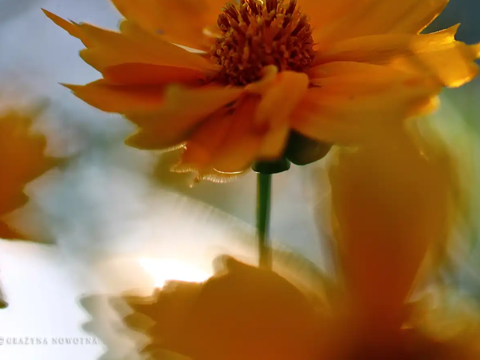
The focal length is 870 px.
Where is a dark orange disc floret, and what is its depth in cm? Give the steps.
Position in the image: (261, 39)
Edge pixels: (211, 54), (310, 25)
Span in pixels = √((310 - 211)² + (54 - 25)²) = 103 px
Real span ≈ 1.4 cm
Distance from the camera = focal length · real span / span in pixels = 870 · 1.4 / 103 = 11.8 cm
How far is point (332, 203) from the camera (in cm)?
7.2
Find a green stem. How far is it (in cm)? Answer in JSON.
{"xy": [264, 219], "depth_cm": 8.7}
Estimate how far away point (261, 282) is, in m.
0.070
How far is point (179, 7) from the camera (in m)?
0.126
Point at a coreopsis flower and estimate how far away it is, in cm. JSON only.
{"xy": [272, 53], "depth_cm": 11.5}
